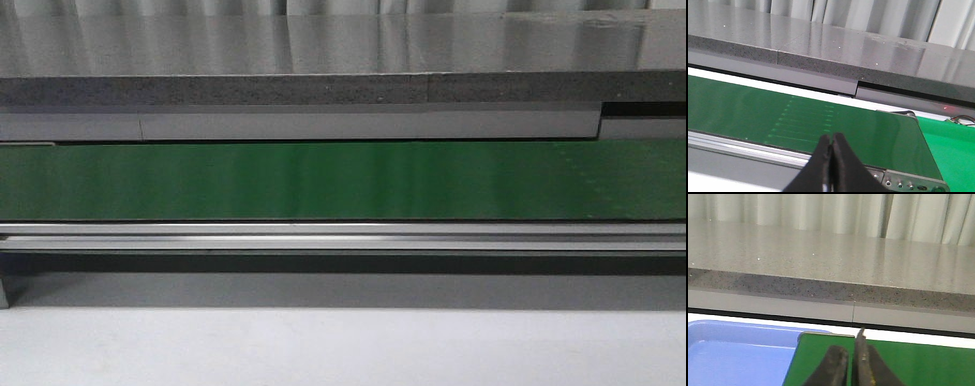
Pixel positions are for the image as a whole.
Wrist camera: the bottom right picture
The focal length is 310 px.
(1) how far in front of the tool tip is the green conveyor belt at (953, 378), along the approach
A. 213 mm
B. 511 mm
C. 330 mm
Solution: A.
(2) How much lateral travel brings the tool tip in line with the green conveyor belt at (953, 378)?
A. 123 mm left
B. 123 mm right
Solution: B.
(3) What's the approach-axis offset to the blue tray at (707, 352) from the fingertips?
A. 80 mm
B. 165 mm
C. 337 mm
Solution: C.
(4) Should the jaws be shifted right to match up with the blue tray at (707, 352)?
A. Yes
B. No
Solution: B.
